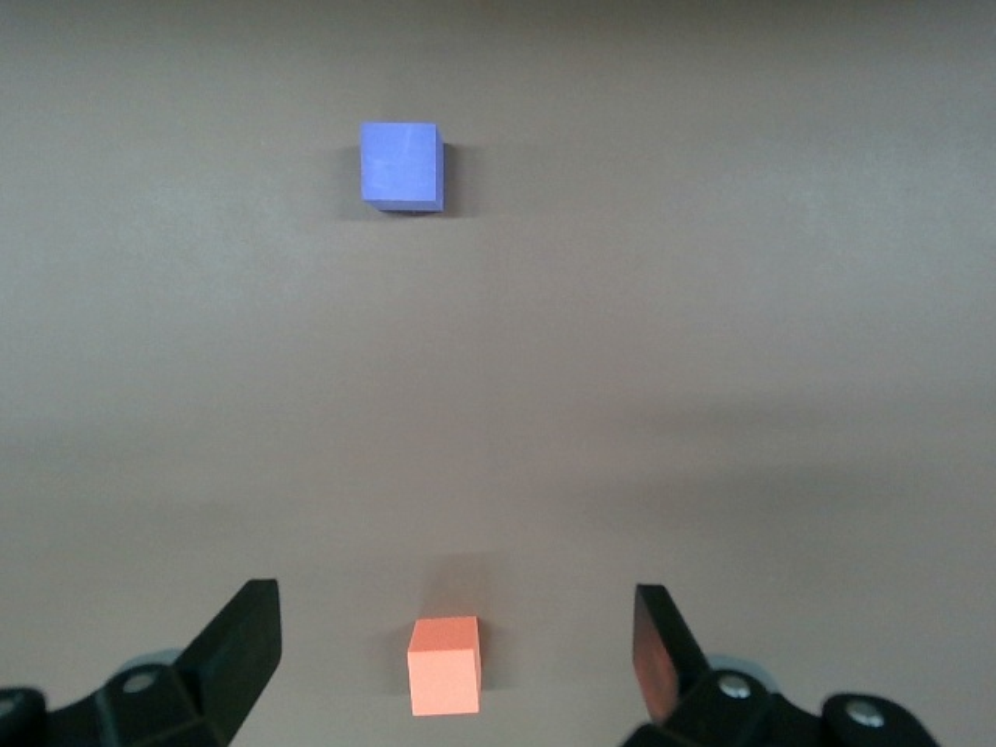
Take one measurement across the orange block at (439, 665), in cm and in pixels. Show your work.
Actual size ≈ 6.5 cm
Edges: (408, 667), (480, 664)
Size in the image = √((480 - 408)² + (667 - 664)²) = 72 px
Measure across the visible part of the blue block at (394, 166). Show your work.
Actual size ≈ 6.4 cm
Edges: (361, 166), (442, 166)
Size in the image = 442 - 361 = 81 px
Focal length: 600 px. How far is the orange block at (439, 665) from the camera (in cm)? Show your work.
Distance = focal length · actual size / size in the image = 600 · 6.5 / 72 = 54.2 cm
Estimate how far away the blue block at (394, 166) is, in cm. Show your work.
Distance = focal length · actual size / size in the image = 600 · 6.4 / 81 = 47.4 cm
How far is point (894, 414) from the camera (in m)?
0.567
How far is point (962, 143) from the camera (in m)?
0.534
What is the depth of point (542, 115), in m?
0.529
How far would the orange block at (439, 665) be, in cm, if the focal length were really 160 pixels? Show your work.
Distance = focal length · actual size / size in the image = 160 · 6.5 / 72 = 14.4 cm
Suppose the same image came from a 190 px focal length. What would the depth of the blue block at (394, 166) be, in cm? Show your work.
Distance = focal length · actual size / size in the image = 190 · 6.4 / 81 = 15.0 cm
